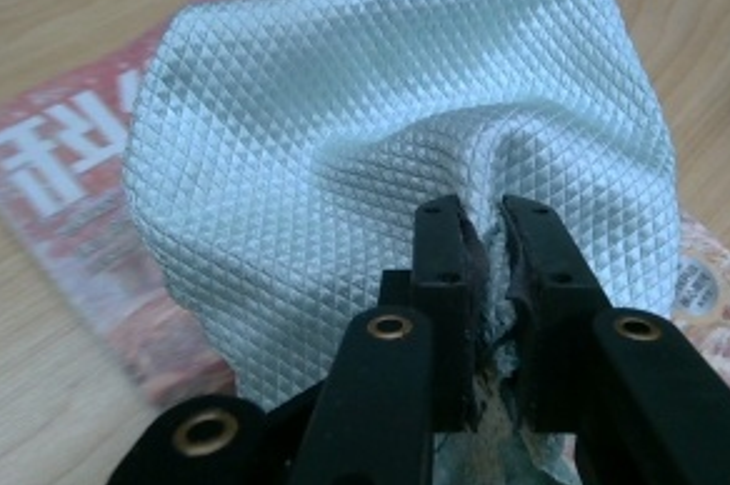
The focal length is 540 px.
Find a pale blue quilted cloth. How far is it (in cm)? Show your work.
Location: (398, 123)
Opposite edges: (140, 231), (658, 107)
Apparent size = sqrt((658 - 140)^2 + (231 - 107)^2) = 533 px
Physical size ≈ 12.7 cm
Depth = focal length * physical size / apparent size = 540 * 12.7 / 533 = 12.9 cm
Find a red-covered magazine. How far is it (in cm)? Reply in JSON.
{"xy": [58, 173], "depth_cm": 19.3}
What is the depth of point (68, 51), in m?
0.220
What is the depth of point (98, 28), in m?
0.229
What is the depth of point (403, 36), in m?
0.139
